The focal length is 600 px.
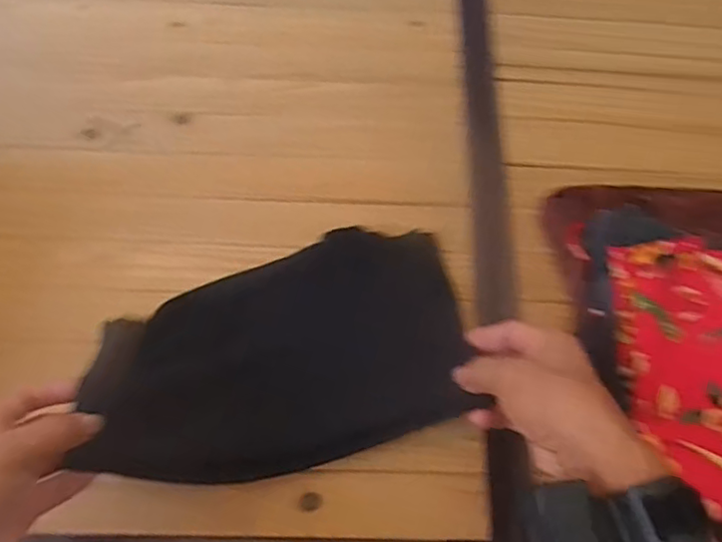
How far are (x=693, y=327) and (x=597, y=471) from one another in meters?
0.19

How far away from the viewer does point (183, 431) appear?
0.44 metres

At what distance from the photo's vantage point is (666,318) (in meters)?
0.46

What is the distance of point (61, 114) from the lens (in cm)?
60.4

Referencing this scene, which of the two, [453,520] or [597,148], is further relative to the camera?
[597,148]

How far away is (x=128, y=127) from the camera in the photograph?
616 mm

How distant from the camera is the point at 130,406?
0.43 metres

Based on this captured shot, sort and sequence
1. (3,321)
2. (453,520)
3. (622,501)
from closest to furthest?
(622,501), (453,520), (3,321)

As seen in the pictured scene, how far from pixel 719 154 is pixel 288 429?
54.0cm

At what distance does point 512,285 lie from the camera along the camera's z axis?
545 mm

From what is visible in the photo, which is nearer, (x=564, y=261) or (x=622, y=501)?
(x=622, y=501)

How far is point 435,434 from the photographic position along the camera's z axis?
1.581 ft

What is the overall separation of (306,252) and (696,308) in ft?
1.06

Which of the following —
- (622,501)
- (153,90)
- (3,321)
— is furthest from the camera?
(153,90)

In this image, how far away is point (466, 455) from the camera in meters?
0.47

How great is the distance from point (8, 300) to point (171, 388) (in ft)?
0.65

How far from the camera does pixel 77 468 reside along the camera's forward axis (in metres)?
0.40

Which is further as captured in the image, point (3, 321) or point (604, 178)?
point (604, 178)

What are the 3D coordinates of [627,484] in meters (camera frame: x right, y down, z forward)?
(0.144, 0.115, 0.322)

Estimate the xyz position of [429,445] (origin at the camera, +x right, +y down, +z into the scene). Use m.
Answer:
(0.055, 0.140, 0.480)

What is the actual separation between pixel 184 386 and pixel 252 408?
0.181 feet

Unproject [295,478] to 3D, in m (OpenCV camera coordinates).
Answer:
(-0.051, 0.162, 0.467)

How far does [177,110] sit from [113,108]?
0.06m
